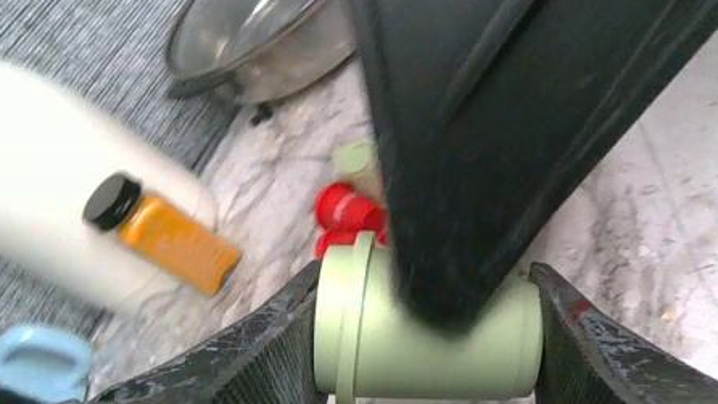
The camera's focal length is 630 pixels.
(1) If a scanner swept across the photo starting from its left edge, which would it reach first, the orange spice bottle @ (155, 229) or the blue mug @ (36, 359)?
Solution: the blue mug
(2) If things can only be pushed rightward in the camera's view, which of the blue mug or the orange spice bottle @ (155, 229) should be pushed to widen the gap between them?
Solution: the orange spice bottle
